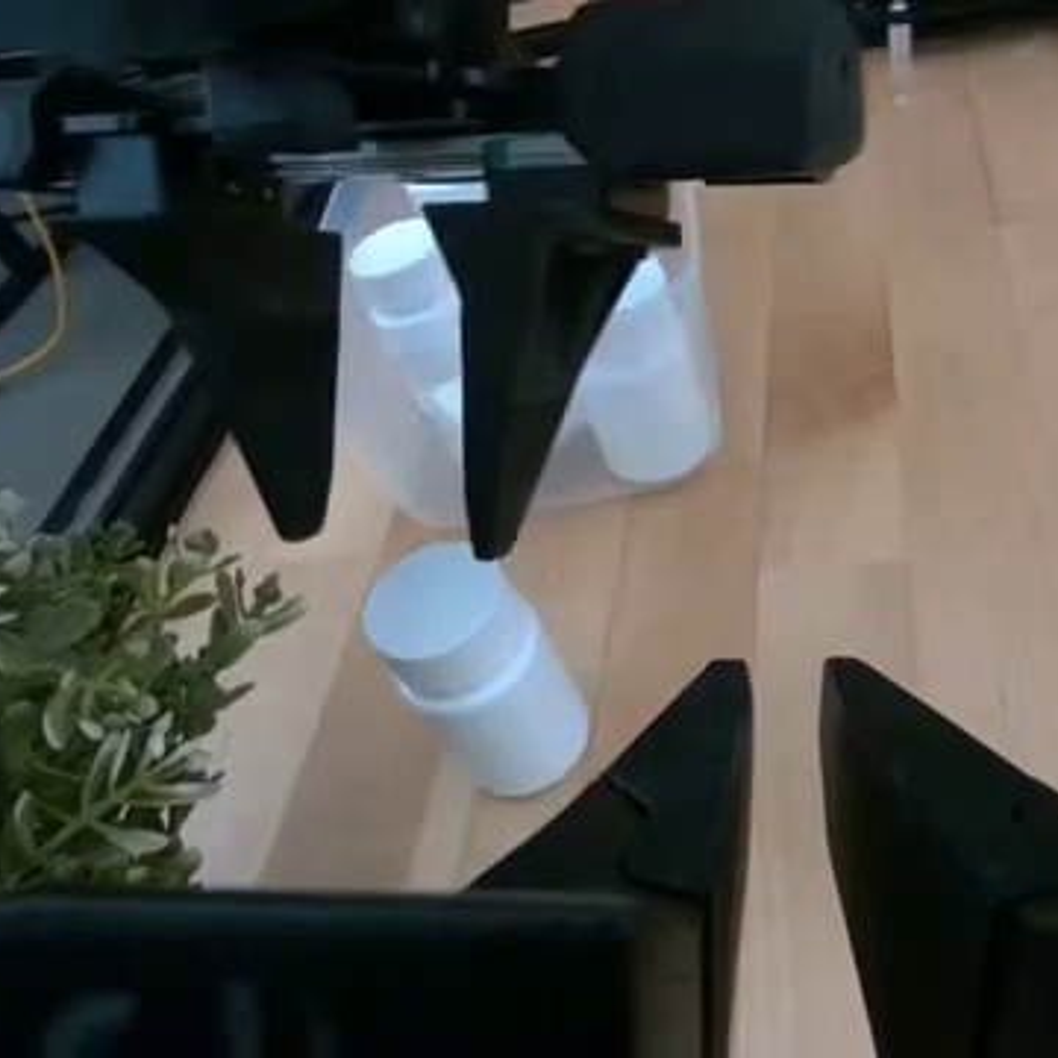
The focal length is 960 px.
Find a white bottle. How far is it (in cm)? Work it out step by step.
Pixel: (454, 627)
Edge pixels: (423, 714), (539, 623)
Size in the image = sqrt((539 - 423)^2 + (714 - 623)^2) = 147 px
Physical size ≈ 3.6 cm
Depth = focal length * physical size / size in the image = 960 * 3.6 / 147 = 23.5 cm
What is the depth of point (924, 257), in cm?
39.0
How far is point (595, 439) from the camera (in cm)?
32.0
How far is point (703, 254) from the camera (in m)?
0.428
